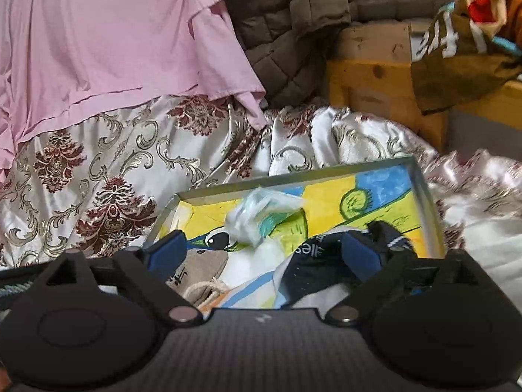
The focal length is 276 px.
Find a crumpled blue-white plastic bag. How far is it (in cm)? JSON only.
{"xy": [257, 218], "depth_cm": 32.4}
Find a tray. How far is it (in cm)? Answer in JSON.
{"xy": [299, 175], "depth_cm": 36.1}
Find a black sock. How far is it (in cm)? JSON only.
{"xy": [313, 266], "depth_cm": 18.8}
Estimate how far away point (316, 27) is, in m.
0.47
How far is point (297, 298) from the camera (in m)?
0.18
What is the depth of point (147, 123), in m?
0.54
